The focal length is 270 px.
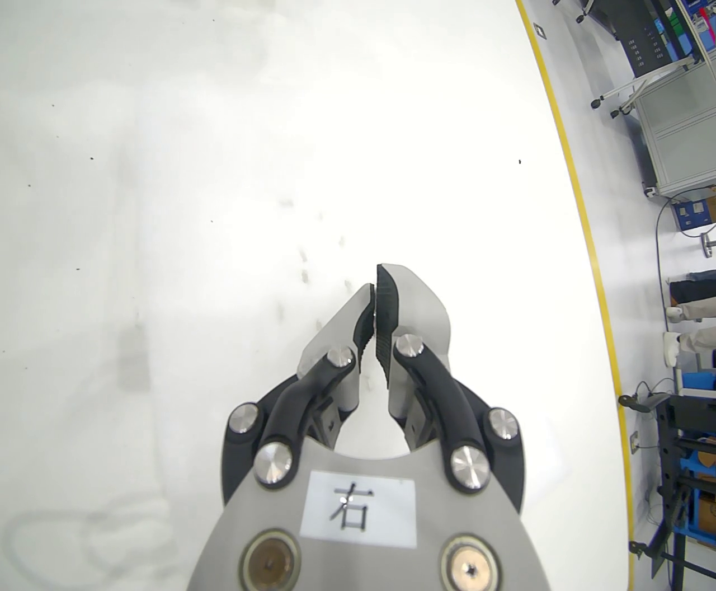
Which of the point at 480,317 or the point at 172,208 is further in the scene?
the point at 480,317

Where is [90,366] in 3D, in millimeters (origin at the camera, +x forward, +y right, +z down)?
(124, -147, 45)

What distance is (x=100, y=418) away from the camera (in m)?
0.123

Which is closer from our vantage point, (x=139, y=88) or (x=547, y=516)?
(x=139, y=88)

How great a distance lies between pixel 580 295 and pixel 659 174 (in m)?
3.053

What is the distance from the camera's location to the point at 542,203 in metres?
0.295

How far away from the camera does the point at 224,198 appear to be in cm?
16.2

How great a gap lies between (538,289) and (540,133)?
7.50 inches

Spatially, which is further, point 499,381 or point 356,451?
point 499,381

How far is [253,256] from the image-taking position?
165mm

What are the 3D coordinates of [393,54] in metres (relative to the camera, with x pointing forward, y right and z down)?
(0.238, 0.021, -0.209)

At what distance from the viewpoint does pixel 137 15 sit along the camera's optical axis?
0.505 ft

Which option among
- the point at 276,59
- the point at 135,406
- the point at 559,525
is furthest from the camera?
the point at 559,525

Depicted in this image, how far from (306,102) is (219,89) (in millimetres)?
60

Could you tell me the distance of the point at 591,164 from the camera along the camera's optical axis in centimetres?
186.0

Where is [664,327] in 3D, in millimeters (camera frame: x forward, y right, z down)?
(2004, 2341, 374)

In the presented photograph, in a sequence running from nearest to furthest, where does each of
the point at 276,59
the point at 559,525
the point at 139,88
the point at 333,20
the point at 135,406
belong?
the point at 135,406 → the point at 139,88 → the point at 276,59 → the point at 333,20 → the point at 559,525

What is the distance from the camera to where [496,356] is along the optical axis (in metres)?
0.236

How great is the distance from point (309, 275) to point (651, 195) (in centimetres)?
331.6

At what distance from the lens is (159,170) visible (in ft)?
0.490

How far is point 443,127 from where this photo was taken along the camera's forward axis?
250 millimetres

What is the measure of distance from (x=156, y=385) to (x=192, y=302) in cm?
4.8

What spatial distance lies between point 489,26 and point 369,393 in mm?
430
